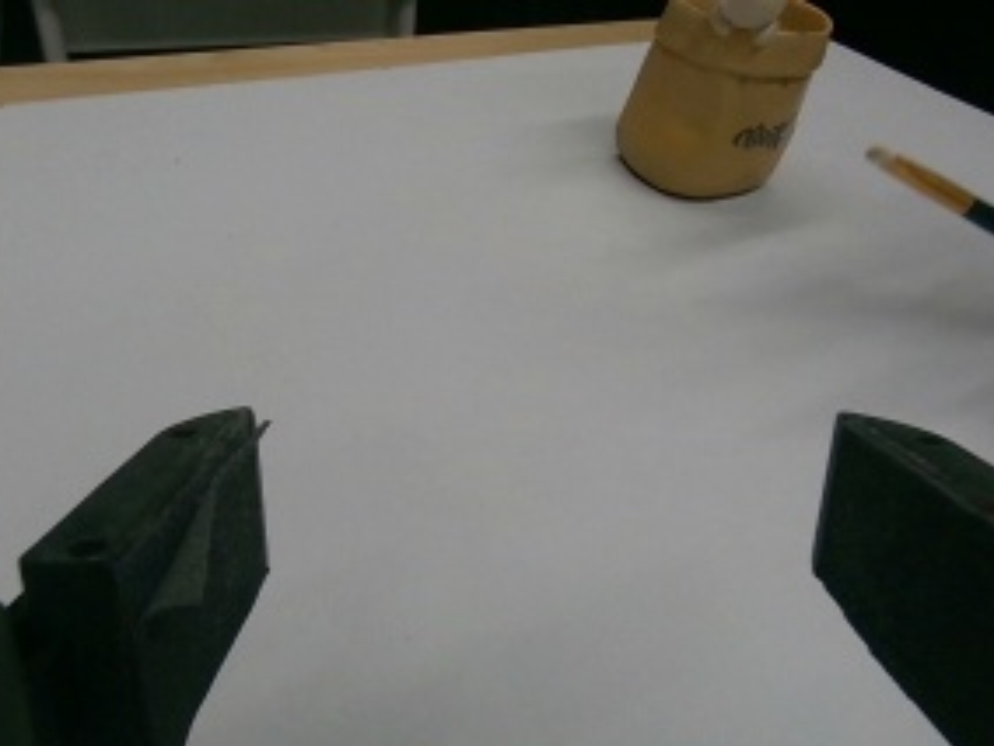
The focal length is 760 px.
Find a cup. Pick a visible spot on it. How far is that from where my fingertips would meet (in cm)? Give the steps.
Where the fingertips would meet: at (530, 471), depth ≈ 11.4 cm
Cup: at (722, 106), depth ≈ 34.0 cm
Ahead = object depth − fingertip depth = 34.0 − 11.4 = 22.6 cm
Right of the fingertips ≈ 10.6 cm
Down from the fingertips ≈ -14.9 cm
Straight-line distance = √(ahead² + right² + down²) = √(22.6² + 10.6² + (-14.9)²) = 29.1 cm
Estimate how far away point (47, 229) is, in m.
0.286
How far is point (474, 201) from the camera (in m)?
0.346
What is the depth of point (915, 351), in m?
0.306
